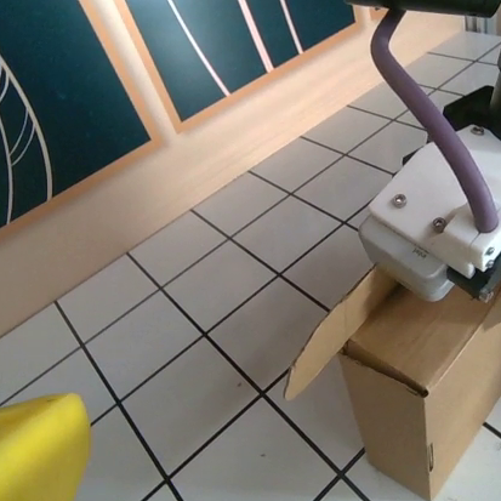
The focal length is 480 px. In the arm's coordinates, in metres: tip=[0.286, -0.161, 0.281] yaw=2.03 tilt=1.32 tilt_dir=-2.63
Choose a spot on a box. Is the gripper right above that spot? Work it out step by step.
Box: at (428, 366)
Spot straight below the gripper: below the picture
Offset right in the picture: about 0.026 m
Offset up in the picture: about 0.087 m
Picture right, in the arm's axes = (cos(yaw), sin(yaw)) = (cos(2.03), sin(2.03)) = (-0.443, 0.896)
Picture up, in the arm's axes = (-sin(yaw), cos(yaw)) = (-0.896, -0.443)
Move = offset right * picture right + offset up * picture up = 0.026 * (-0.443, 0.896) + 0.087 * (-0.896, -0.443) = (-0.089, -0.015) m
New position = tip + move = (0.286, -0.161) + (-0.089, -0.015) = (0.197, -0.176) m
Length of the move = sqrt((-0.089)^2 + (-0.015)^2) = 0.090 m
Lined up (within 0.02 m)? 0.090 >= 0.02, so no
